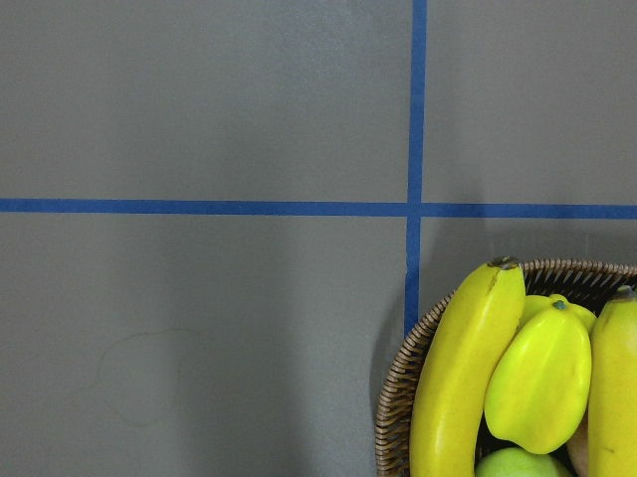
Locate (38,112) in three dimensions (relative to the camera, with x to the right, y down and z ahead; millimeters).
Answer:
(-206, -91, 336)

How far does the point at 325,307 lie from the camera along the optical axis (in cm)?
33.5

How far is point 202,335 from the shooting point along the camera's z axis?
0.337 metres

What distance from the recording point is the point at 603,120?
0.326 metres

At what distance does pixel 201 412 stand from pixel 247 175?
0.178 m

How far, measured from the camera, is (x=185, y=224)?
33.5 cm

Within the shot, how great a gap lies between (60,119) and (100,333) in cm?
16.0

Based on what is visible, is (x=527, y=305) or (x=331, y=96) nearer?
(x=527, y=305)

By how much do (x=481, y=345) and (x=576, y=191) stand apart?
0.147m

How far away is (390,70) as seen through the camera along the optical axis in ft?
1.079

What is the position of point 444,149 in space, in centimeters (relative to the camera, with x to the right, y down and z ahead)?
(9.0, -6.3, 32.9)

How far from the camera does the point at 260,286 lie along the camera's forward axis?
0.335m

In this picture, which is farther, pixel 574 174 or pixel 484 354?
pixel 574 174

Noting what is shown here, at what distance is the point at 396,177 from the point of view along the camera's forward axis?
331mm

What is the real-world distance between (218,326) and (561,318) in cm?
22.6

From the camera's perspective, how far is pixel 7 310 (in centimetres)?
34.0

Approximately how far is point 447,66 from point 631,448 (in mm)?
258

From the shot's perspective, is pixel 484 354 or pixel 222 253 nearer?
pixel 484 354

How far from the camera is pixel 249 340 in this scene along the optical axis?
1.103 feet

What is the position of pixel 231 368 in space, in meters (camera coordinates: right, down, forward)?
(-0.064, 0.097, 0.337)

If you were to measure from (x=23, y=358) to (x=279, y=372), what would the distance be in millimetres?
191
